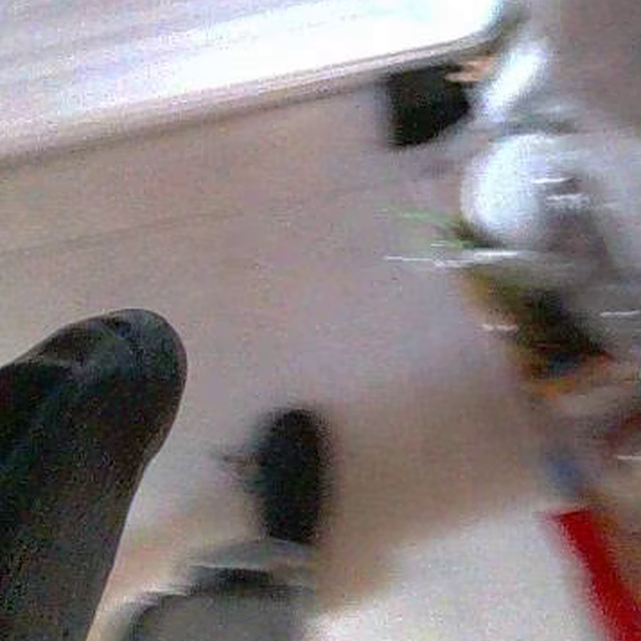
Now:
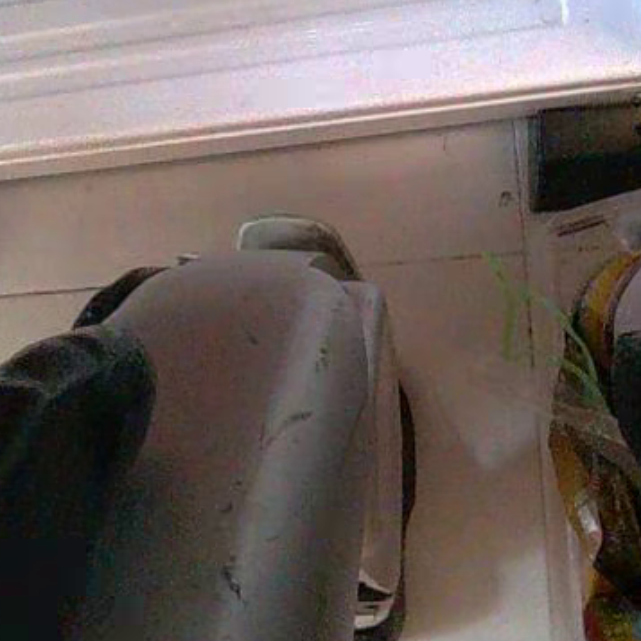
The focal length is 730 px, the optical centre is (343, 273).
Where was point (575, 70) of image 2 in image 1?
[398, 39]
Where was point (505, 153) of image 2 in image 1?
[366, 106]
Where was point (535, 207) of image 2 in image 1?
[391, 141]
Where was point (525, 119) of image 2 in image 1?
[377, 80]
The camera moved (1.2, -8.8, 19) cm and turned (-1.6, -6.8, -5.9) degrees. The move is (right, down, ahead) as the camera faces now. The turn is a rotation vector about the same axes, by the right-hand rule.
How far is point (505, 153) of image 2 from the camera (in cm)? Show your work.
Same point in image 1: (366, 106)
Lens distortion: small
Corrected for the turn = (366, 106) rotated by (1.6, 6.8, 5.9) degrees = (472, 90)
Disparity in y = 90 - 153 = -63 px
Pixels from centre = 90 - 273 = -183 px
Depth = (focal length * move down - pixels from centre * move ahead) / disparity = (730 * (-8.8) - (-183) * 19) / (-63) = (-6424 - (-3477)) / (-63) = -2947 / (-63) = 46.8 cm
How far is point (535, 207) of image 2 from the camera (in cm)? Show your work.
Same point in image 1: (391, 141)
Lens distortion: small
Corrected for the turn = (391, 141) rotated by (1.6, 6.8, 5.9) degrees = (494, 128)
Disparity in y = 128 - 207 = -79 px
Pixels from centre = 128 - 273 = -145 px
Depth = (focal length * move down - pixels from centre * move ahead) / disparity = (730 * (-8.8) - (-145) * 19) / (-79) = (-6424 - (-2755)) / (-79) = -3669 / (-79) = 46.4 cm
